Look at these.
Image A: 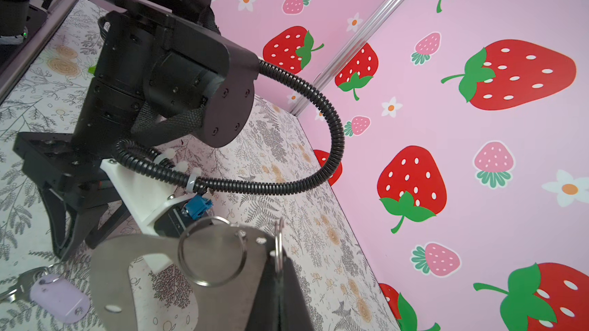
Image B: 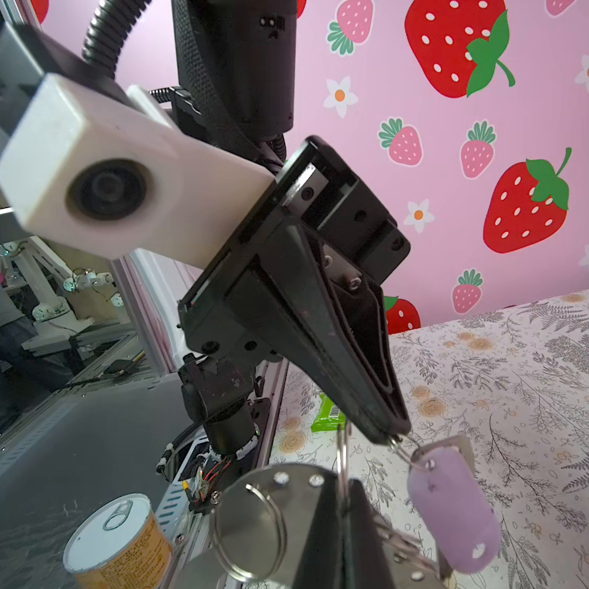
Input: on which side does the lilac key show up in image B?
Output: Right
